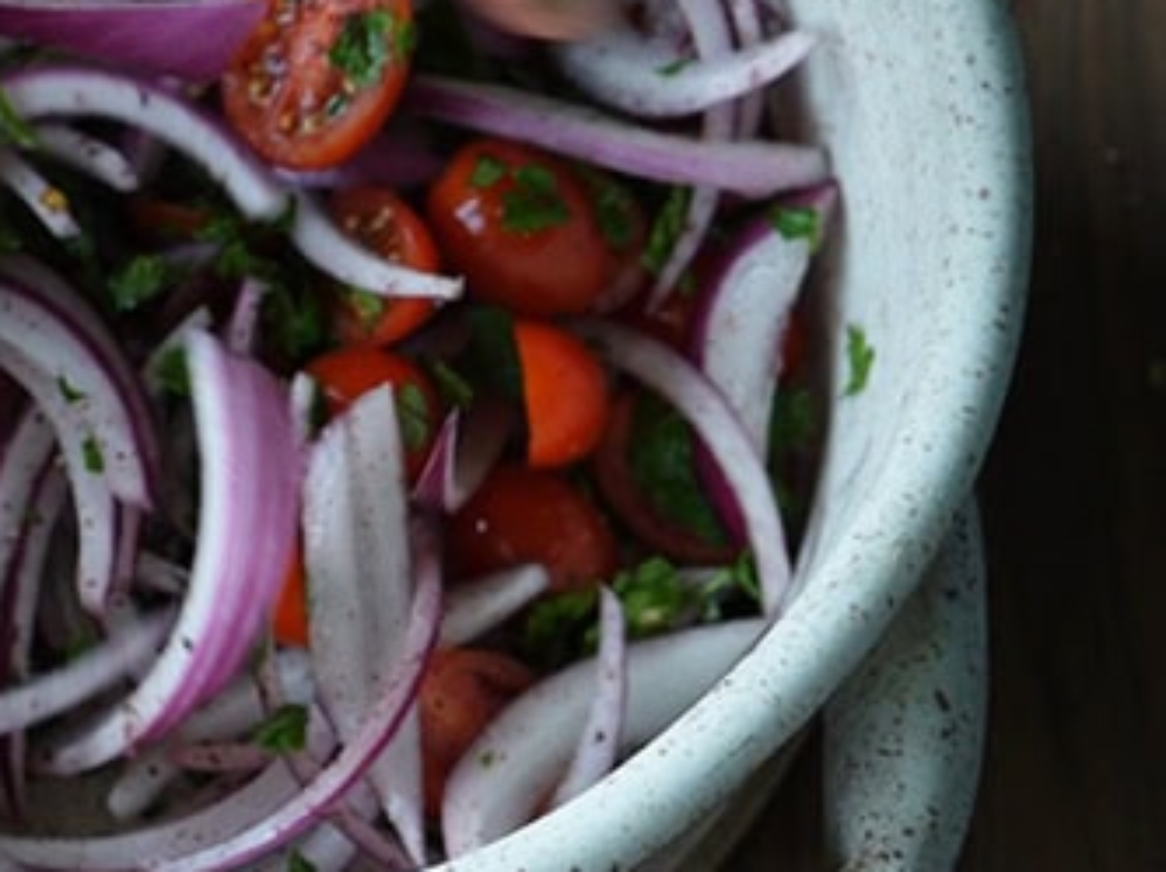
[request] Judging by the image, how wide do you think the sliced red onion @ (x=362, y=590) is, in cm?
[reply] About 1.3cm.
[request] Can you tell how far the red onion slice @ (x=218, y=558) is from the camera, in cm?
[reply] Maybe 56.9cm.
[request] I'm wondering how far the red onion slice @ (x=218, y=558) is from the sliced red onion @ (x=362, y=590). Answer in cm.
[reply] I get 1.8cm.
